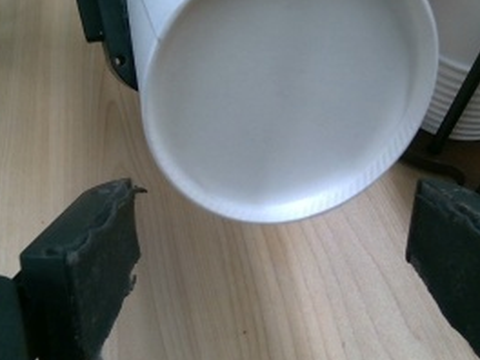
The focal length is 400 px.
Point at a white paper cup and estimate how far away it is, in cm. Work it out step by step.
Location: (286, 50)
Opposite edges: (140, 92), (431, 92)
Size in pixels = 431 − 140 = 291 px
True size ≈ 7.1 cm
Depth = focal length × true size ÷ size in pixels = 400 × 7.1 ÷ 291 = 9.8 cm
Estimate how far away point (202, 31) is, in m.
0.084
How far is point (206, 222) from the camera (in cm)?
22.7
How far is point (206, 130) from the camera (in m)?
0.099
